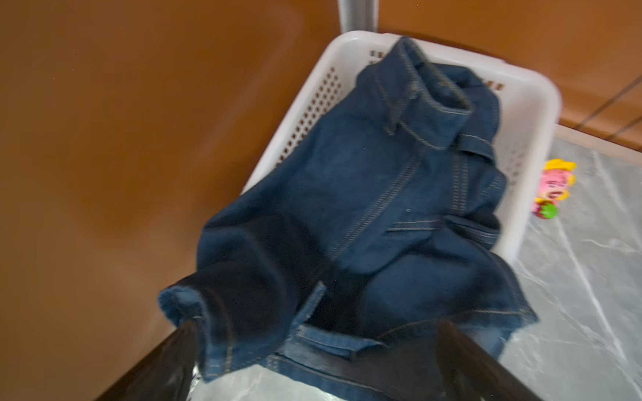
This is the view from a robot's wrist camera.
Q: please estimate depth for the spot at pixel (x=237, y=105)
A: 291 mm
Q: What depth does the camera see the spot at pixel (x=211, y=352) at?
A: 142 mm
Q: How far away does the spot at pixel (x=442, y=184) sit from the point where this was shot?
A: 256 mm
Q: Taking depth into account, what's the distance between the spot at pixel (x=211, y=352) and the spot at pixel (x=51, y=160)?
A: 172 mm
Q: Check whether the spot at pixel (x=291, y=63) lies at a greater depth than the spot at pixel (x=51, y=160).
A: yes
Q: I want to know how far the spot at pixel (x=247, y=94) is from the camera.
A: 295 mm
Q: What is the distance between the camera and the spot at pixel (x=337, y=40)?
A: 328 mm
